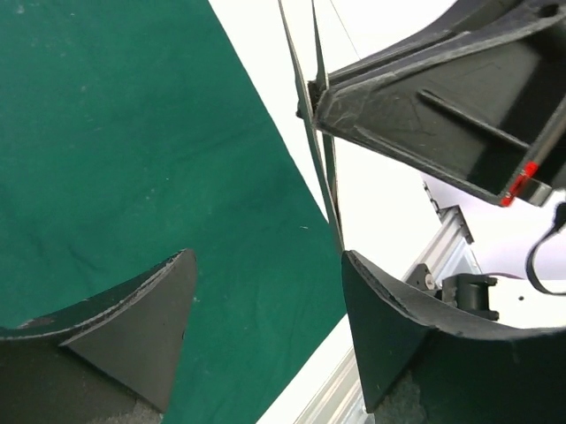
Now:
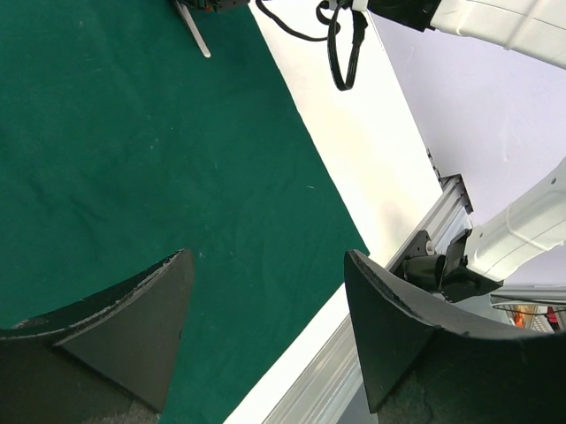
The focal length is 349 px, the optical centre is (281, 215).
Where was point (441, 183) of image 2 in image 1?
[440, 214]
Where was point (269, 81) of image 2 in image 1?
[261, 128]
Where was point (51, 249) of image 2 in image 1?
[49, 300]
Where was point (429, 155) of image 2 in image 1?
[426, 188]
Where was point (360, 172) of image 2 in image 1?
[354, 210]
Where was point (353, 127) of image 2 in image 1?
[346, 166]
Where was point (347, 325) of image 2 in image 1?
[345, 364]
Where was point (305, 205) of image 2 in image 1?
[299, 245]
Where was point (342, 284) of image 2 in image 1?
[339, 323]
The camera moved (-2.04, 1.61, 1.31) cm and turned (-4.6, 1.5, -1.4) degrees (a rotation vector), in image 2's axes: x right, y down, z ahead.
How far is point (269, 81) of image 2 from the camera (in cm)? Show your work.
In image 1: (261, 128)
Lens distortion: small
Corrected for the turn = (261, 128) rotated by (4.6, -1.5, 1.4) degrees = (254, 97)
Disparity in y = 97 - 81 = 16 px
Pixels from centre = 97 - 215 = -118 px
Depth = (focal length · move down - pixels from centre · move ahead) / disparity = (349 · 1.61 - (-118) · 1.31) / 16 = (561.89 - (-154.58)) / 16 = 716.47 / 16 = 44.8 cm
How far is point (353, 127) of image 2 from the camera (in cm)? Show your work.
In image 1: (346, 166)
Lens distortion: small
Corrected for the turn = (346, 166) rotated by (4.6, -1.5, 1.4) degrees = (339, 139)
Disparity in x = 339 - 353 = -14 px
Pixels from centre = 339 - 281 = 58 px
Depth = (focal length · move right - pixels from centre · move ahead) / disparity = (349 · (-2.04) - 58 · 1.31) / (-14) = (-711.96 - 75.98) / (-14) = -787.94 / (-14) = 56.3 cm
